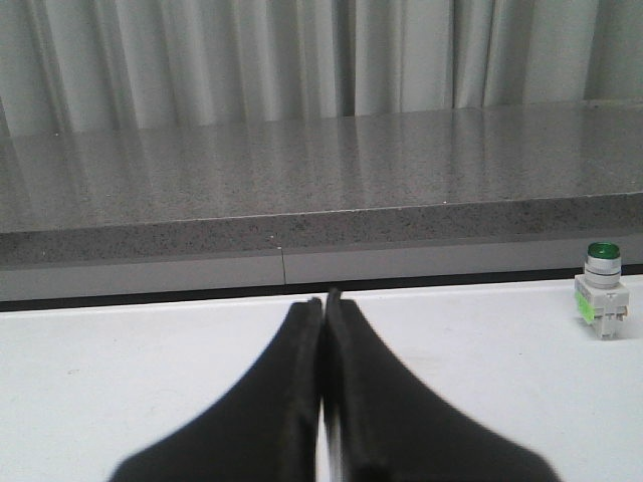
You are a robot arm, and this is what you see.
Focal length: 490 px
Input: Give me the range from the camera to point column 408, row 342.
Options: 12.9 centimetres | 44.9 centimetres | 24.1 centimetres
Output: 44.9 centimetres
Input: What is the distance between the camera and point column 135, row 364?
Options: 24.5 centimetres | 44.4 centimetres
Output: 44.4 centimetres
Input: Estimate the real-world distance between point column 309, row 386 and point column 315, row 354.
Options: 13.6 centimetres | 1.4 centimetres | 3.0 centimetres | 6.4 centimetres
Output: 1.4 centimetres
Input: Distance between point column 102, row 245 and point column 164, row 50 please
Options: 127.1 centimetres | 71.9 centimetres | 40.7 centimetres | 23.0 centimetres
Output: 71.9 centimetres
